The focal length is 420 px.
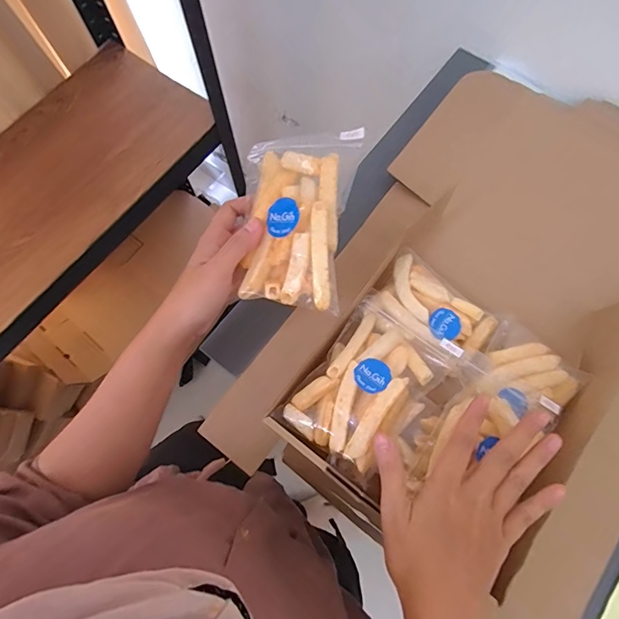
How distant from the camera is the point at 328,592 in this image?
0.305m

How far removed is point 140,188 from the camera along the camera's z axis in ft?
2.374

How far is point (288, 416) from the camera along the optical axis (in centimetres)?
33.7

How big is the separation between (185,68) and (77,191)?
1.927 ft

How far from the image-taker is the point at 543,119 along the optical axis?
0.487 metres

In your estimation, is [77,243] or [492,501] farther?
[77,243]

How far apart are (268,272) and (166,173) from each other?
0.525 metres

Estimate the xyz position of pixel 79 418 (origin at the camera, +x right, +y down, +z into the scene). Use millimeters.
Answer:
(-182, 87, 332)

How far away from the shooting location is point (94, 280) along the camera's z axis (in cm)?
117.4

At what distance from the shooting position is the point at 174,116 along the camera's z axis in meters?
0.774

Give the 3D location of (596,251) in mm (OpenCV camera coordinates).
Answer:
(300, -60, 437)

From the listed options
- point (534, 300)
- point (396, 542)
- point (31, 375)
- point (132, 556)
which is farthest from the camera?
point (31, 375)

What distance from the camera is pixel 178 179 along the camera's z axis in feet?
2.540

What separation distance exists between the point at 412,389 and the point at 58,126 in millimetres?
820

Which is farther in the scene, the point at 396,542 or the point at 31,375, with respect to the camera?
the point at 31,375

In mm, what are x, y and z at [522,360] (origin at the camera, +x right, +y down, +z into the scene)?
(188, 45, 369)

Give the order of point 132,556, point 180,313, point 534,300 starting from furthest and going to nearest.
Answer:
point 534,300 → point 180,313 → point 132,556

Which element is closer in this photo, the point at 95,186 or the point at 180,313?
the point at 180,313

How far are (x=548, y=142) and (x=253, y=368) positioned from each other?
41.7cm

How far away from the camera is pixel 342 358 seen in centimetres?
34.7

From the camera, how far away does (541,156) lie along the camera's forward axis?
1.556ft

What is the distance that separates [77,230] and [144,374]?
0.498 metres

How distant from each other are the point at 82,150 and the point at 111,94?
141 millimetres
